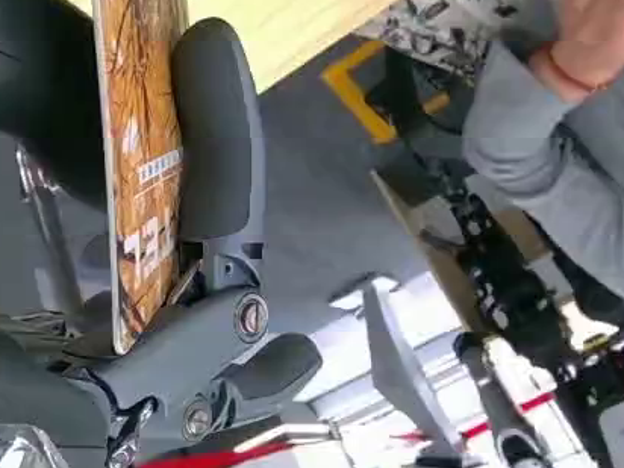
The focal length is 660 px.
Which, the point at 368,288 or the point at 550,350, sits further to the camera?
the point at 368,288

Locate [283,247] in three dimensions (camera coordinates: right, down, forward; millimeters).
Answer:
(-137, 59, 2997)

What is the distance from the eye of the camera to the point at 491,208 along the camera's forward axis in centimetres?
211.7

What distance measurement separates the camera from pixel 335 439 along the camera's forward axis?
5746mm

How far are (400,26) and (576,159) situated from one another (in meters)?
0.319

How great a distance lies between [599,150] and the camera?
2.512 feet

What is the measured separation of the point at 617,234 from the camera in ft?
2.589

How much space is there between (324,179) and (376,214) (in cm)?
58.6

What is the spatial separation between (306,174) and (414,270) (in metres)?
1.732

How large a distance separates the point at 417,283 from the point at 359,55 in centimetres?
253.7

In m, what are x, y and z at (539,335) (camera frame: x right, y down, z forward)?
(0.524, 0.236, 1.698)

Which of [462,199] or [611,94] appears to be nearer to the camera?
[611,94]

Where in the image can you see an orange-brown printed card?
(137,81)

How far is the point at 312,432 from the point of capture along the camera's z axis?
5.770 meters

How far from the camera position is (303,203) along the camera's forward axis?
2695 mm

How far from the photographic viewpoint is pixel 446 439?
3317 millimetres

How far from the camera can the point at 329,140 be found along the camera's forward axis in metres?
2.356

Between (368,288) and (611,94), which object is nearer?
(611,94)
